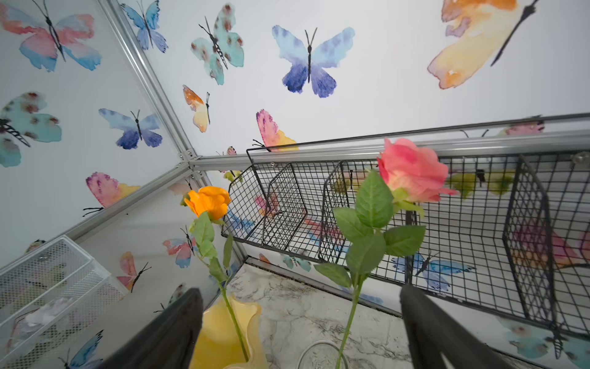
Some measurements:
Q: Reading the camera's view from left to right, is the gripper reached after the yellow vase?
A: yes
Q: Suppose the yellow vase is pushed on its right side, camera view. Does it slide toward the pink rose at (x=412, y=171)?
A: no
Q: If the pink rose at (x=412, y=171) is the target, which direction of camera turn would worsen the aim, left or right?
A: left
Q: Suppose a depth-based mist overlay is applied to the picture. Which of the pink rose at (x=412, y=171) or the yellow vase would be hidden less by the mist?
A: the pink rose
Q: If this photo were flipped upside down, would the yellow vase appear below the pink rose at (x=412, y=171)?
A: no
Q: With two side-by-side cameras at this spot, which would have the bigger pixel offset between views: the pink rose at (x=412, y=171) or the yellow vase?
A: the pink rose
